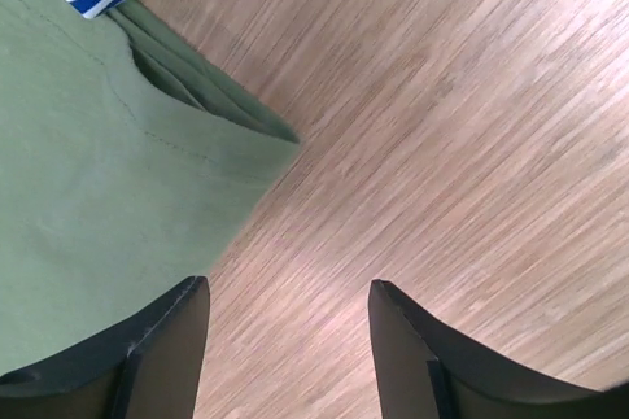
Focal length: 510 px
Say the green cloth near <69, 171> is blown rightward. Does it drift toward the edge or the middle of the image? the middle
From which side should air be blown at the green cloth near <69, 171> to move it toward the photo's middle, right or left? left
